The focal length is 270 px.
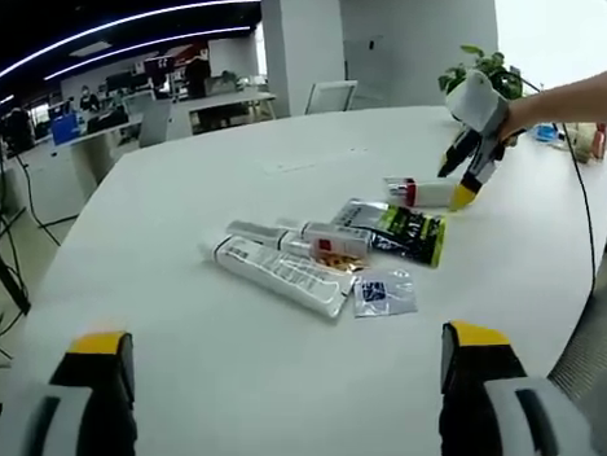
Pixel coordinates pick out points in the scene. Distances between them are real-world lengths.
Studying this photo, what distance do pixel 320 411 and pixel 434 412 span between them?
0.09 m

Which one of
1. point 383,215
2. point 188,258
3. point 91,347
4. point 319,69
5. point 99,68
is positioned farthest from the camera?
point 99,68

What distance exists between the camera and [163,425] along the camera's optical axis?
15.4cm

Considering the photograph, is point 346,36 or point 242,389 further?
point 346,36

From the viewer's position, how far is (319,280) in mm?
277

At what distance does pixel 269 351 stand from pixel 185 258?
185 mm

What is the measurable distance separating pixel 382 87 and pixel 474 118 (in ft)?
10.82

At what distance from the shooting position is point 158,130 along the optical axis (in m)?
1.73

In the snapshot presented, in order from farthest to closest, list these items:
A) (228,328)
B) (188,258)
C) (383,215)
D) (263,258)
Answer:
(383,215) → (188,258) → (263,258) → (228,328)

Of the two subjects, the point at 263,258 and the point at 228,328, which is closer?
the point at 228,328

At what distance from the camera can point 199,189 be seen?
53.1 cm

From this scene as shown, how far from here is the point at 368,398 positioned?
181 millimetres

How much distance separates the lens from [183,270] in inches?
12.60

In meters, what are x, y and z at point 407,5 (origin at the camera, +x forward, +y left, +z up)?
(2.148, -1.215, 2.418)

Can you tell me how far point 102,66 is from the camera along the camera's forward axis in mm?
3867

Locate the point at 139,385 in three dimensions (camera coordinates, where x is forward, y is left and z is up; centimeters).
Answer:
(18.3, 14.2, -14.5)

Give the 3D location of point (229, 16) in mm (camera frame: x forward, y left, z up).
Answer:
(4421, 1525, 4486)

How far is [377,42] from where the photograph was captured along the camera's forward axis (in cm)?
278.3

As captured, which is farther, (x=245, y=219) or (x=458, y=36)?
(x=458, y=36)

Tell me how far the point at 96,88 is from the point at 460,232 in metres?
6.38

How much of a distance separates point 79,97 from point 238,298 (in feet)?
21.08

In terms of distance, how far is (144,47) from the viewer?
4116 mm

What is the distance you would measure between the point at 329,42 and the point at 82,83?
5278 mm
